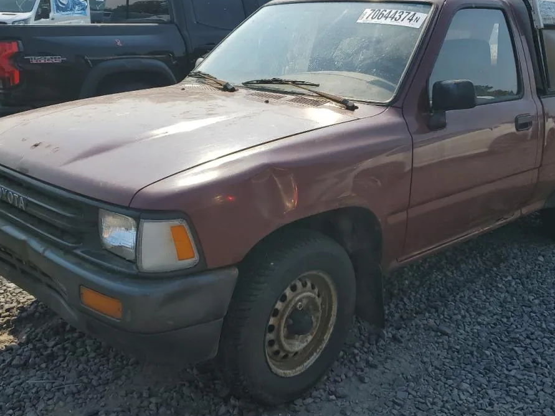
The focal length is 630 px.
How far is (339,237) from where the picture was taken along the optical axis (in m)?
3.13

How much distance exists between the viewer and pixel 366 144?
298cm

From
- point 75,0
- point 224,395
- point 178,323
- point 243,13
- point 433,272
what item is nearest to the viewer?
point 178,323

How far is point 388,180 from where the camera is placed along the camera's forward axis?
10.1 feet

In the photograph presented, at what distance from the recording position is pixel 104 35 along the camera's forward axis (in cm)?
649

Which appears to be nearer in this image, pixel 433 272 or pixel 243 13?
pixel 433 272

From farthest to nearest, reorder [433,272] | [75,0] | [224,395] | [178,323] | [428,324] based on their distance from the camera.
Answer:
[75,0]
[433,272]
[428,324]
[224,395]
[178,323]

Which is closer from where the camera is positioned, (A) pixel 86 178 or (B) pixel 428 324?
(A) pixel 86 178

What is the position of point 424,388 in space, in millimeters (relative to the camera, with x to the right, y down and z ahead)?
(729, 894, 3125)

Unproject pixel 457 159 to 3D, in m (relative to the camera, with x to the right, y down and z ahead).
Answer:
(1.00, -0.27, 3.46)

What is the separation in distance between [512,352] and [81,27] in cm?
505

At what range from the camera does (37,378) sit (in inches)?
123

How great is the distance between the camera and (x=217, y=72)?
4046 millimetres

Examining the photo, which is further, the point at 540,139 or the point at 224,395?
the point at 540,139

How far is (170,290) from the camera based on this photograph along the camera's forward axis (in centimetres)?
235

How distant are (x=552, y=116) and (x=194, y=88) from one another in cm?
239

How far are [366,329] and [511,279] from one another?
4.47 feet

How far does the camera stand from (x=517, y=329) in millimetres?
3728

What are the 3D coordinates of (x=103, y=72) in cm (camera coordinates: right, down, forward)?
(-173, -135, 637)

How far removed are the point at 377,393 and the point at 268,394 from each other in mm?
588

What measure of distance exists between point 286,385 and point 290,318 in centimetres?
31

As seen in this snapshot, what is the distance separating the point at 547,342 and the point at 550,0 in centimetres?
246

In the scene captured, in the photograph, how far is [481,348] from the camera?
3509 millimetres
